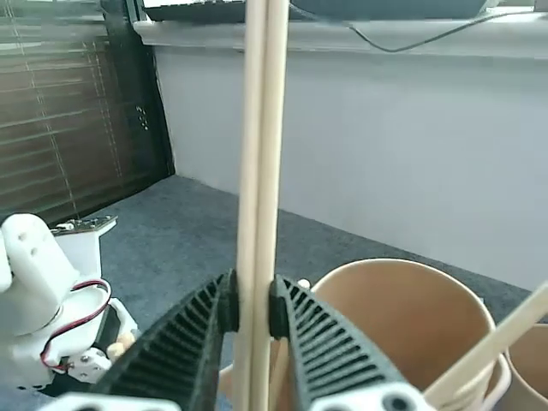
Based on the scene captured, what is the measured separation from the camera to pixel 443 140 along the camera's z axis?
448 mm

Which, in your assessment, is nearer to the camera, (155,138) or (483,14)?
(483,14)

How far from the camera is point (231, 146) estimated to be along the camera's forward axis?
67.9 cm

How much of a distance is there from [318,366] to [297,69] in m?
0.498

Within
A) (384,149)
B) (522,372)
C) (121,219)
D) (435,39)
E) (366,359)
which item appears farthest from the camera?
(121,219)

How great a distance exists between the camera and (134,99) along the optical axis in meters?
0.699

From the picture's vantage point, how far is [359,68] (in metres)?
0.474

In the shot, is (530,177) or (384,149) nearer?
(530,177)

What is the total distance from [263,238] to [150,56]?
697 mm

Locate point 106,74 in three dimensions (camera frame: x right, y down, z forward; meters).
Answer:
(-0.298, -0.221, 0.651)

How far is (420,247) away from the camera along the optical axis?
51.9 cm

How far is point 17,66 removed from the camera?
548mm

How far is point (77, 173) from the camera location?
65.1 cm

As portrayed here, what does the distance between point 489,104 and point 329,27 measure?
7.67 inches

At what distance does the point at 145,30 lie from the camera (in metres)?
0.663

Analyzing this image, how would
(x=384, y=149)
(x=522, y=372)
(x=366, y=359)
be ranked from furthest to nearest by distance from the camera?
(x=384, y=149) → (x=522, y=372) → (x=366, y=359)

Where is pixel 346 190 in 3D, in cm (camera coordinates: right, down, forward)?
(9.1, -2.3, 56.0)

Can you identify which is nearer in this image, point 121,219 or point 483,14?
point 483,14

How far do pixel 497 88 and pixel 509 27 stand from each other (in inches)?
2.43

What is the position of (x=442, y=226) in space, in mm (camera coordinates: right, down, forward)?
(200, 26, 489)

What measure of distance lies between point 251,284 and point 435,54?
1.211 feet

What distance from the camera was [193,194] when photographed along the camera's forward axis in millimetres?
694

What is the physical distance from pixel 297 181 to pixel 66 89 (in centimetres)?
39.1
